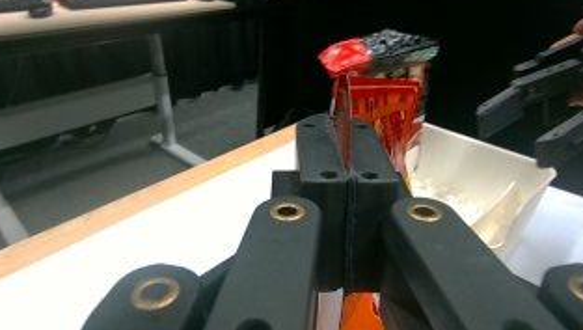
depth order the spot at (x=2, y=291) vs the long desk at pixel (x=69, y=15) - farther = the long desk at pixel (x=69, y=15)
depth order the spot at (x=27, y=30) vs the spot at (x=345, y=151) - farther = the spot at (x=27, y=30)
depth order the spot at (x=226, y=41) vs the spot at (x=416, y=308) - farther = the spot at (x=226, y=41)
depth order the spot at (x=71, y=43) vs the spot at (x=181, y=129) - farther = the spot at (x=181, y=129)
